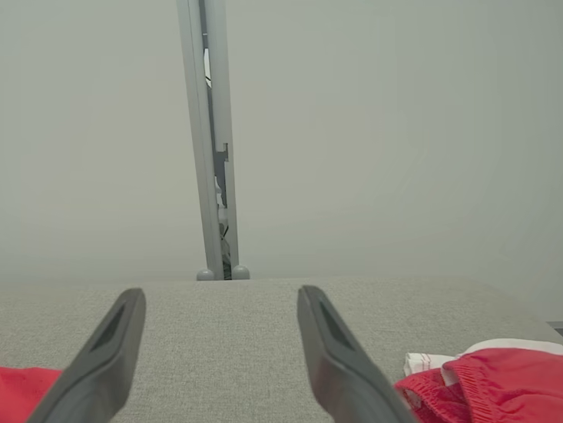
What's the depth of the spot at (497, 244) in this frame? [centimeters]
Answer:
About 84.3 cm.
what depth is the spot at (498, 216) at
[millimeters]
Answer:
The camera is 823 mm from the spot at (498, 216).
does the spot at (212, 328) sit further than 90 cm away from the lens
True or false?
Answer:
false
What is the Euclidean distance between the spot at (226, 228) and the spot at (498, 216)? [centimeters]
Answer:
I get 54.0 cm.
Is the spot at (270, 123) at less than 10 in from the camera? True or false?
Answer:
false
